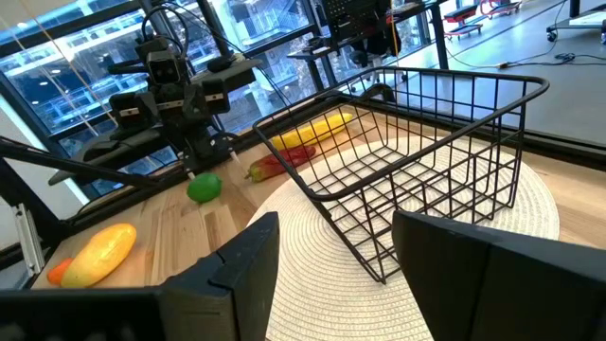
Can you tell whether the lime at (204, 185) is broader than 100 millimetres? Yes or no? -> no
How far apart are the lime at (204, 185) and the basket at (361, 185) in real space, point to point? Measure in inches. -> 16.5 inches
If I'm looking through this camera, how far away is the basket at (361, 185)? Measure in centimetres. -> 21.4 centimetres
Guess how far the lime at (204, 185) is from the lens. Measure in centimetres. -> 56.5 centimetres
